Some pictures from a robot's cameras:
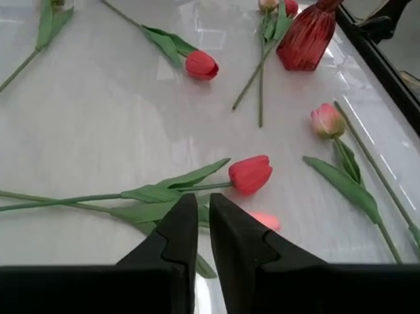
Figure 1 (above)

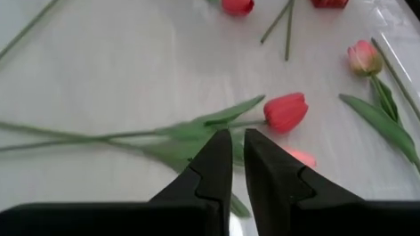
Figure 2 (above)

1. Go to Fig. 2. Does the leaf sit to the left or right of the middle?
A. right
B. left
A.
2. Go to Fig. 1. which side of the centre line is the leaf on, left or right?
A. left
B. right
B.
